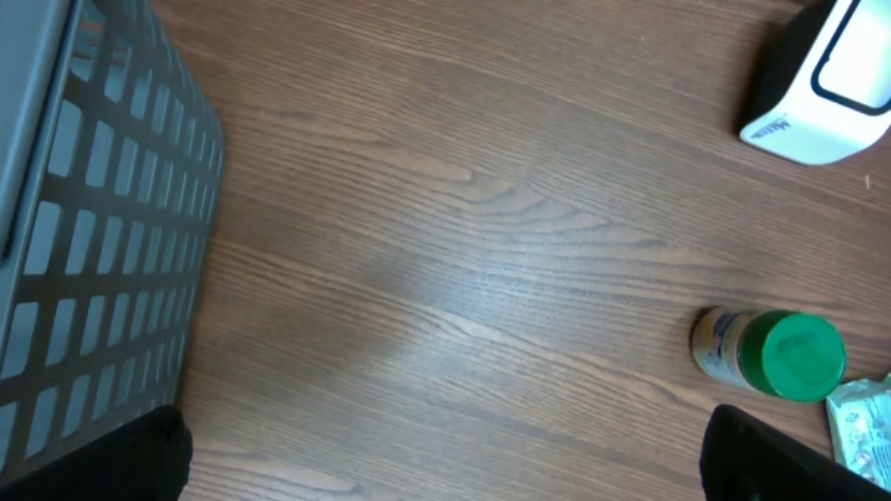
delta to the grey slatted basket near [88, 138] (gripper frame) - 121 millimetres left / 38 millimetres up / 104 millimetres forward.
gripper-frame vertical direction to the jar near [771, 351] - Down.
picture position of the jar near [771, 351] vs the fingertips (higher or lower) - Higher.
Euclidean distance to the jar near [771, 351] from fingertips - 355 millimetres.
